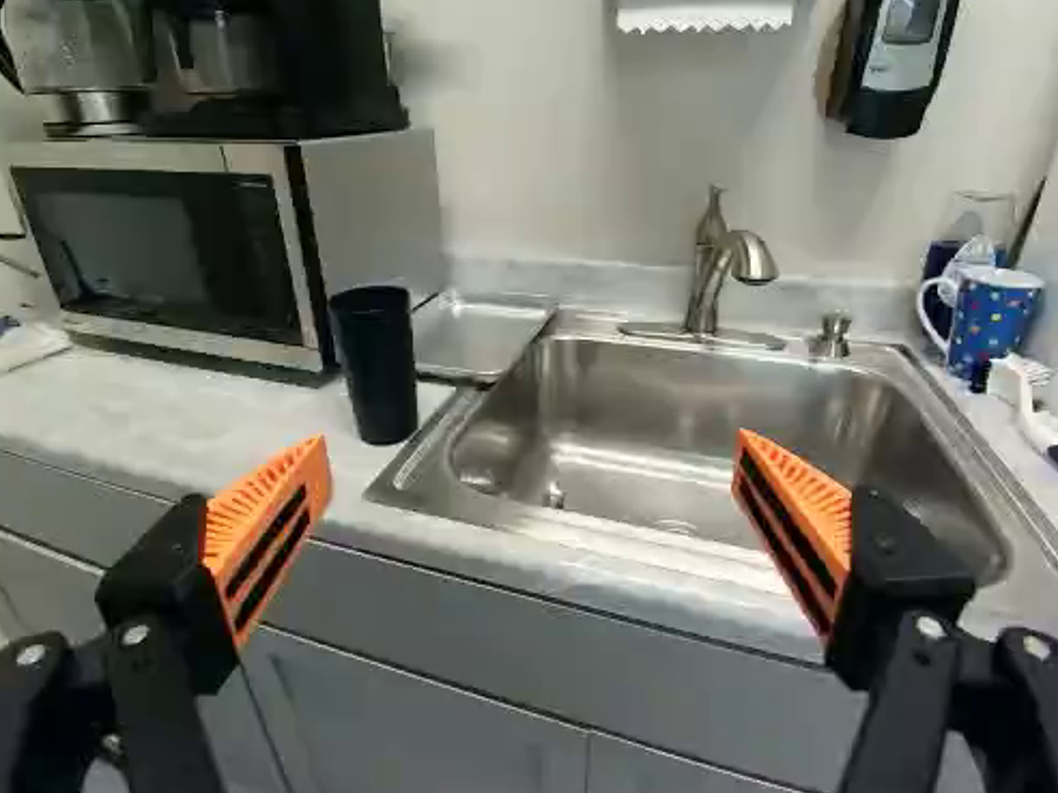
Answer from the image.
Question: To keep a tool well away from the blue patterned mug seen at x=996, y=299, on which side of the dark cup seen at x=370, y=319 should it wait, left or right in the image? Format: JSON
Answer: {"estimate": "left"}

Question: When sorting by increasing size, is it an error if the dark cup seen at x=370, y=319 comes later than the microwave seen at x=194, y=246? Format: JSON
Answer: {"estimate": "yes"}

Question: Would a computed width ratio of the microwave seen at x=194, y=246 over the dark cup seen at x=370, y=319 below one be a mistake? Format: JSON
Answer: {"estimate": "yes"}

Question: If the dark cup seen at x=370, y=319 slides left in the image, does the sideways gap between it and the blue patterned mug seen at x=996, y=299 get smaller? Format: JSON
Answer: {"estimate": "no"}

